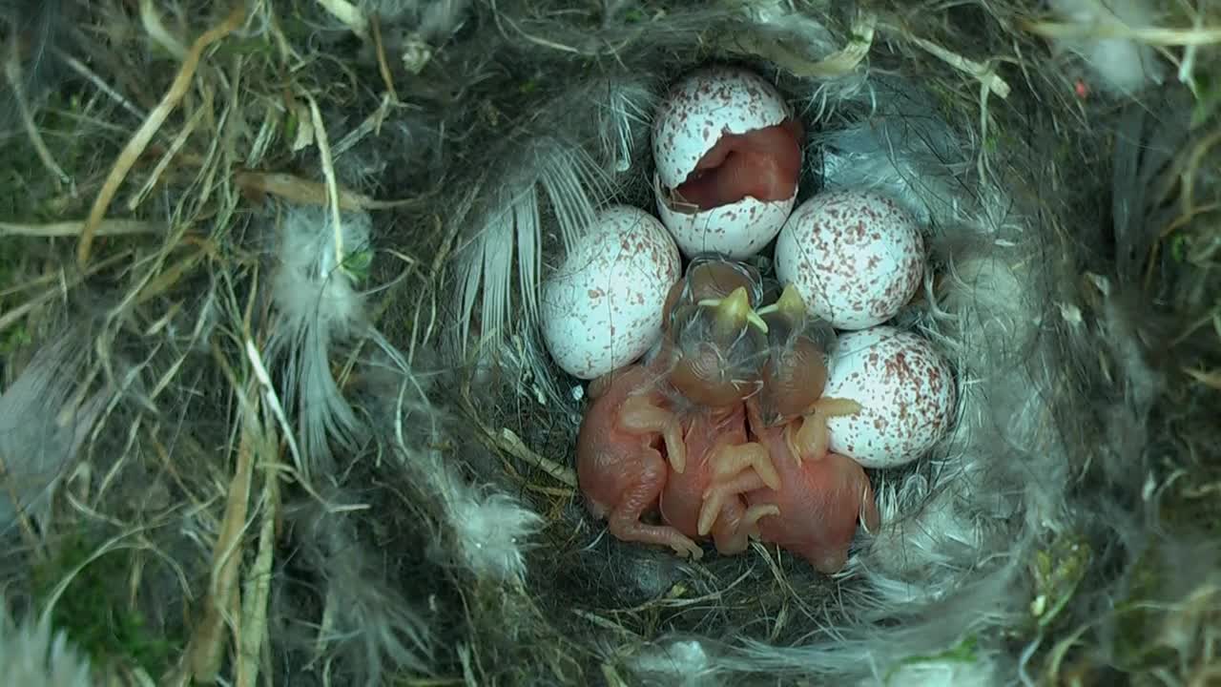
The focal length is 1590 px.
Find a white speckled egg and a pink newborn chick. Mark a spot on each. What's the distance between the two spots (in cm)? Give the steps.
White speckled egg: at (698, 137), depth ≈ 13.5 cm
Pink newborn chick: at (797, 452), depth ≈ 13.9 cm
Gap in the image plane ≈ 2.9 cm
Depth gap = 13.9 − 13.5 = 0.4 cm
Distance = √(gap in the image plane² + depth gap²) = √(2.9² + 0.4²) = 2.9 cm
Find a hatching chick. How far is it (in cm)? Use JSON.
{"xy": [715, 392], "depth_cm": 13.7}
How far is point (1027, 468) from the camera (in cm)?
12.7
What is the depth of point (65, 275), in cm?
12.2
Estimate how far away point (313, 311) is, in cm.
12.5
